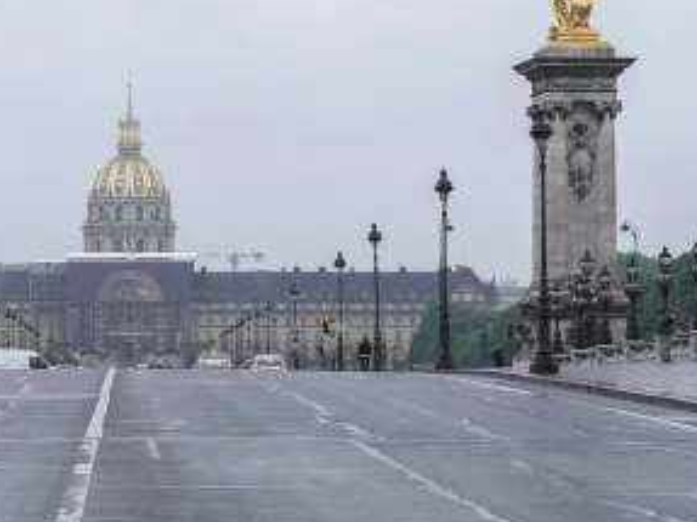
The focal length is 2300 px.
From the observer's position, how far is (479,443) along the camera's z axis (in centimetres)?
3125

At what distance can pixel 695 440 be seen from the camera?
107 feet

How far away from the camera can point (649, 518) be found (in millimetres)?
20073

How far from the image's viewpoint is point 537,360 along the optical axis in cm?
6697

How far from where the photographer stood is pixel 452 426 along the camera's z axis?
36134 millimetres

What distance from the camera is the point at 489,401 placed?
46961 millimetres

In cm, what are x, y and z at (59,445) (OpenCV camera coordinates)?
(-378, 242, 3003)

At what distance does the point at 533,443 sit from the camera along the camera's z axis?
3156cm

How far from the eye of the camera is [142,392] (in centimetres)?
5209

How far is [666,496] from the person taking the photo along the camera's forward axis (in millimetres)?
22506
